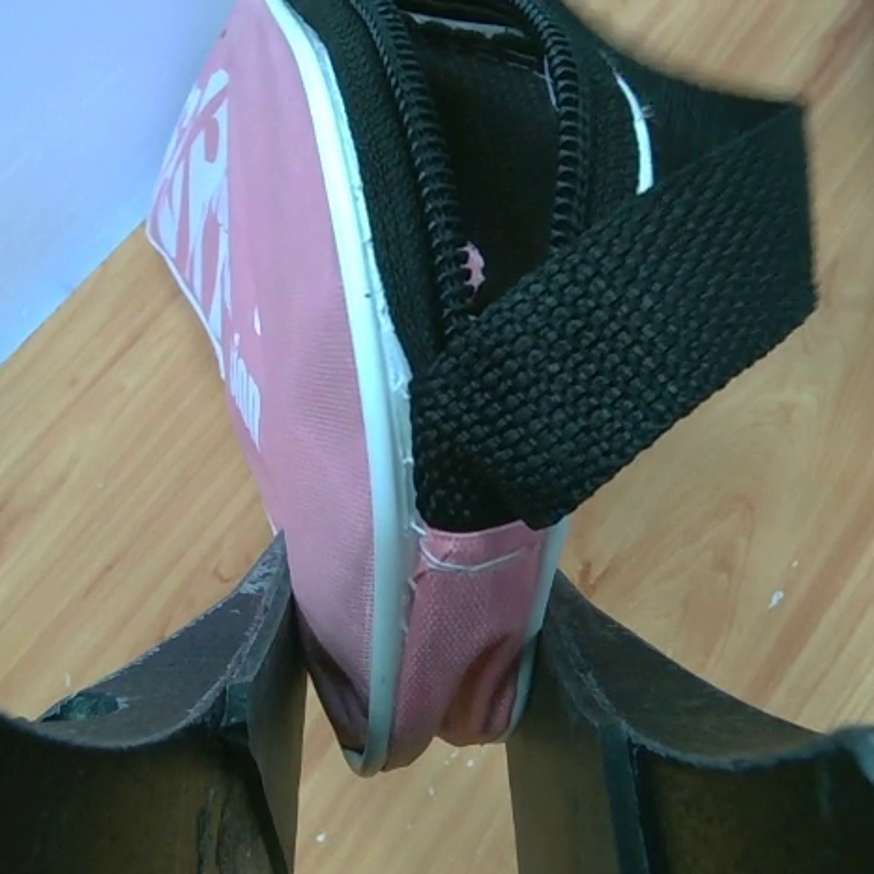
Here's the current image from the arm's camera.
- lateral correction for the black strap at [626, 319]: Right
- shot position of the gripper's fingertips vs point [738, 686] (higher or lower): Higher
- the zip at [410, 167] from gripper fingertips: 8.1 cm
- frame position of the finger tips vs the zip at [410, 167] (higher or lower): Lower
